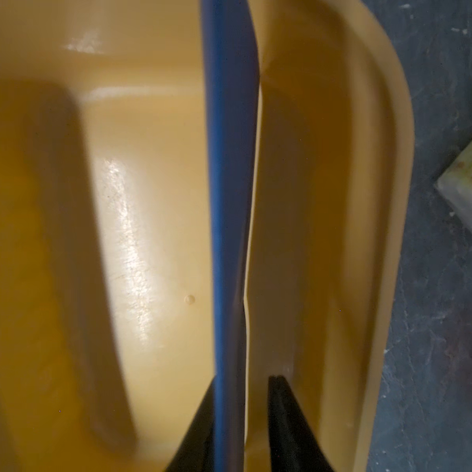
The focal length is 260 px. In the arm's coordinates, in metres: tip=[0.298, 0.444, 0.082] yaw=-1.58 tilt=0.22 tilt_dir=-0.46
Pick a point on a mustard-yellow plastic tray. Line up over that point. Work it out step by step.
Mustard-yellow plastic tray: pixel (395, 164)
Where the gripper would land: (244, 296)
Error right in the picture ~ 0.043 m
Error up in the picture ~ 0.072 m
Picture right, in the arm's axes = (cos(yaw), sin(yaw)) = (cos(-1.58), sin(-1.58)) = (-0.009, -1.000)
Picture up, in the arm's axes = (-sin(yaw), cos(yaw)) = (1.000, -0.009)
Move = error right * picture right + error up * picture up = 0.043 * (-0.009, -1.000) + 0.072 * (1.000, -0.009) = (0.072, -0.044) m
New position = tip + move = (0.298, 0.444) + (0.072, -0.044) = (0.370, 0.400) m
Distance to move = sqrt(0.072**2 + (-0.044)**2) = 0.084 m
Already lined up (within 0.02 m)? 0.084 >= 0.02, so no
